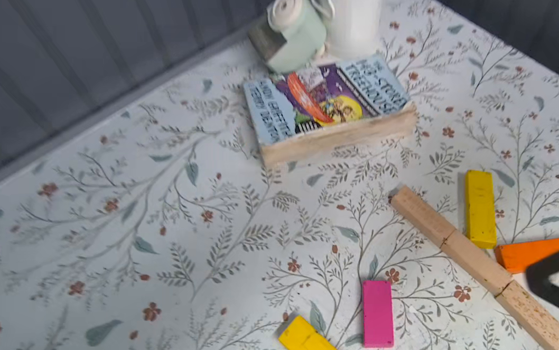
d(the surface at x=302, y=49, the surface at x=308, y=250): 24.9 centimeters
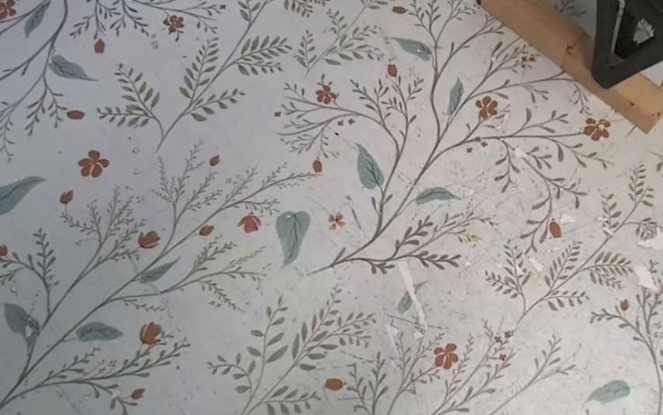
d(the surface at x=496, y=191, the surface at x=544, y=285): 6.5 centimeters
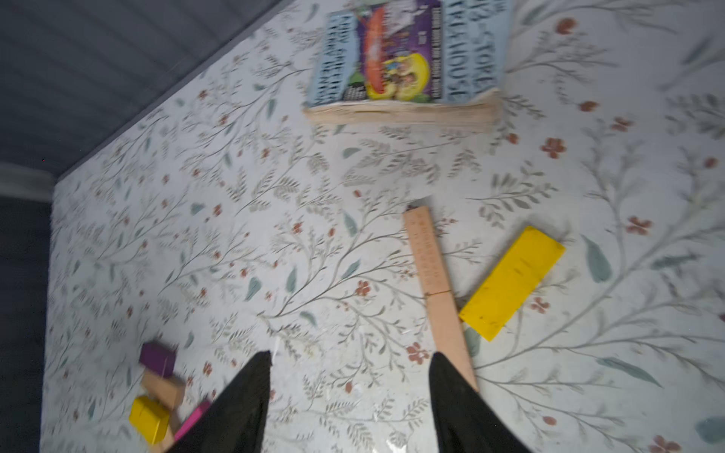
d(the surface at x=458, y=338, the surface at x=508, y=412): 6.4 centimeters
